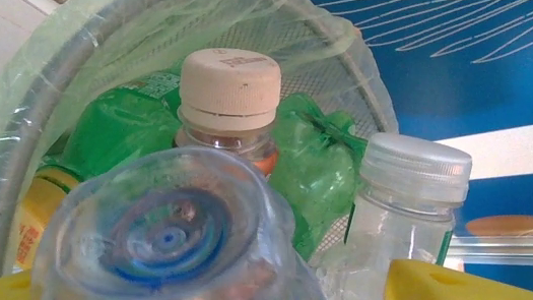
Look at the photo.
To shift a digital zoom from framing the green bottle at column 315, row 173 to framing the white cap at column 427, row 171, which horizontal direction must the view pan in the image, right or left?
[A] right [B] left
A
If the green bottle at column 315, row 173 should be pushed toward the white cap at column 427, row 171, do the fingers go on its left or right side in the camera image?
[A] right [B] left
B
